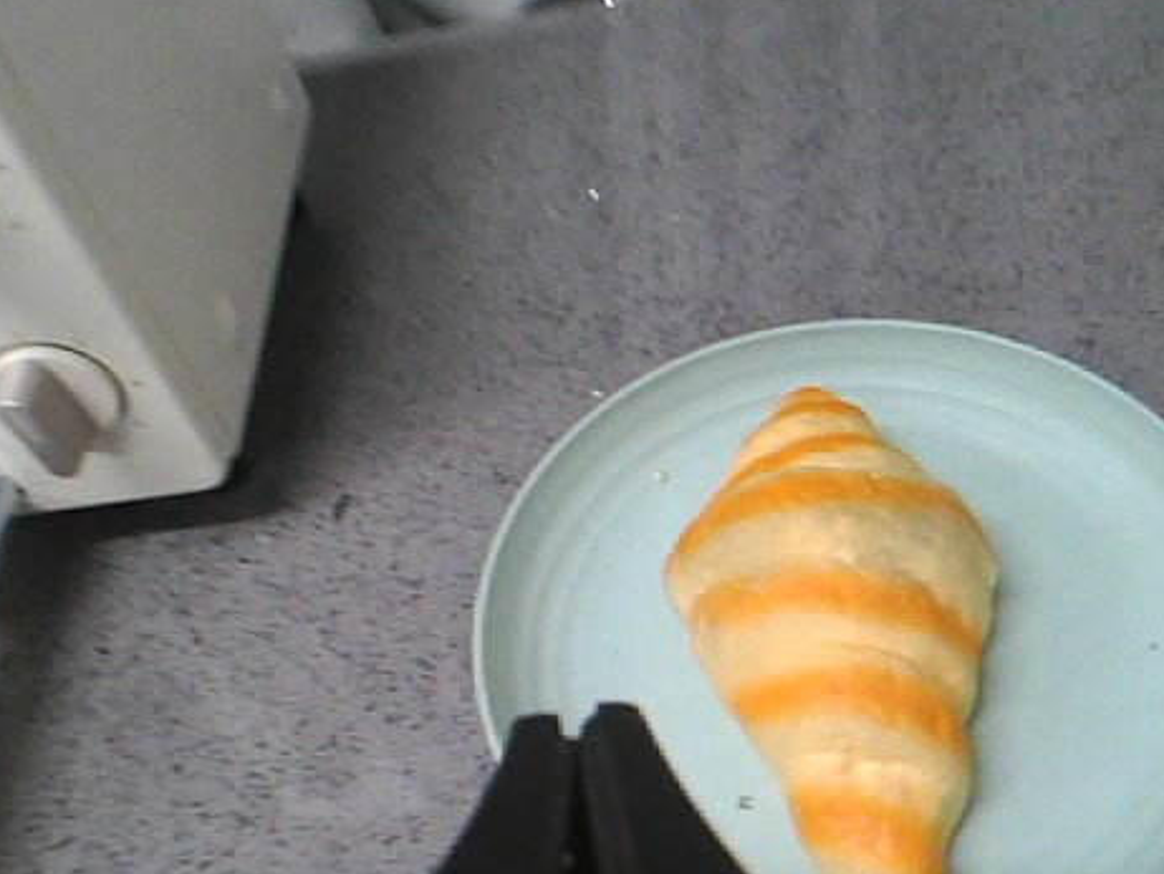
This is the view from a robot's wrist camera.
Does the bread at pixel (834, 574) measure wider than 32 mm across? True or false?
True.
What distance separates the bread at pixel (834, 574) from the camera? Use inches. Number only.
11.8
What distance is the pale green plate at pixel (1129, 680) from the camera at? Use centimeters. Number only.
31.3
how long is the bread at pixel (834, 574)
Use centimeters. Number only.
11.5
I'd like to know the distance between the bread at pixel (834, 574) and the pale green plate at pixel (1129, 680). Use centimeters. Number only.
8.3
